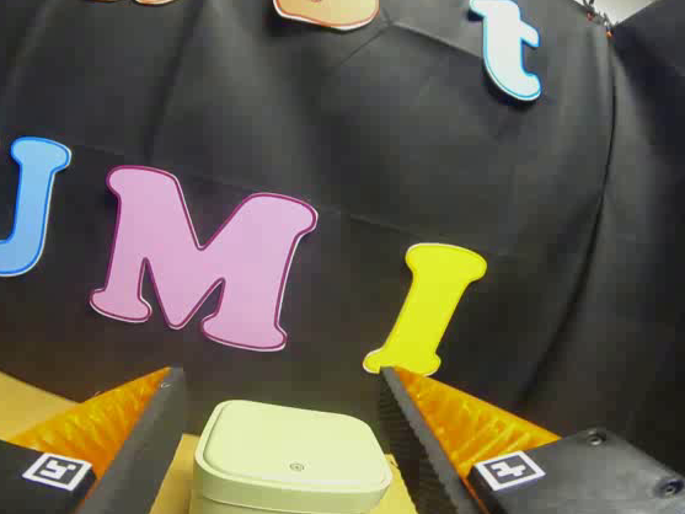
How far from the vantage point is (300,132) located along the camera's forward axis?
61.6 cm

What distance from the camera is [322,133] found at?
0.622 metres

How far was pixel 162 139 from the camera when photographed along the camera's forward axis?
0.571 m

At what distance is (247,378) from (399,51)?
0.738 m

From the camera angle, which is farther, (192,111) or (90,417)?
(192,111)

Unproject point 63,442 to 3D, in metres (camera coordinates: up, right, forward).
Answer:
(-0.063, -0.073, 0.078)

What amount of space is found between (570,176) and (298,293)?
0.624 meters

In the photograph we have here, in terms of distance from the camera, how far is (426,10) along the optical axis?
2.104ft

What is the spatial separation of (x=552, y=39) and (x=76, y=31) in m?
1.050

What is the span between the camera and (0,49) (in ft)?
1.366

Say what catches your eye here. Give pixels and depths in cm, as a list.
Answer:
- pale cream garbage bin [287, 487]: 32.6 cm

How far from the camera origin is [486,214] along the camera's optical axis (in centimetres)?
69.4

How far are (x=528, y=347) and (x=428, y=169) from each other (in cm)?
47.9

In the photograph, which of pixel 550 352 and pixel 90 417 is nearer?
pixel 90 417

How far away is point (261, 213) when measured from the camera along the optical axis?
0.615 meters

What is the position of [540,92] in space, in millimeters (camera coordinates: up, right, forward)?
(378, 447, 709)

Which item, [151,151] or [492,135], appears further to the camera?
[492,135]

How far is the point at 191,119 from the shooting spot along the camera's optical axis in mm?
577
